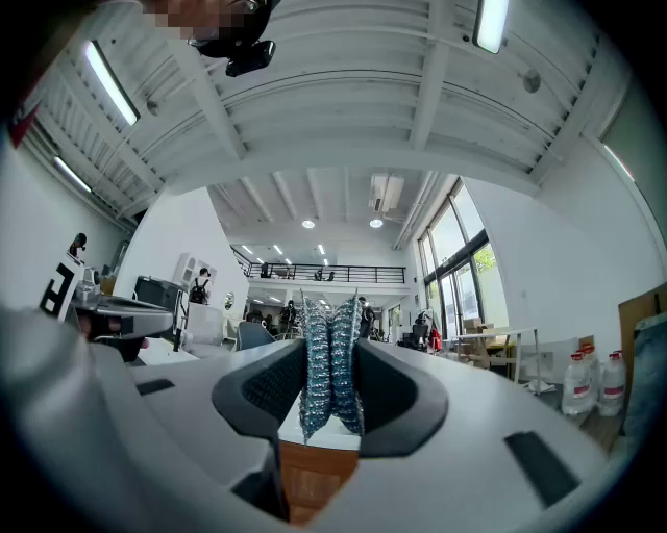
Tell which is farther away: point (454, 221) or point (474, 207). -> point (454, 221)
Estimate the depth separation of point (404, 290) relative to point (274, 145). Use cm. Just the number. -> 482
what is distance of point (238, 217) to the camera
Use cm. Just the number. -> 725
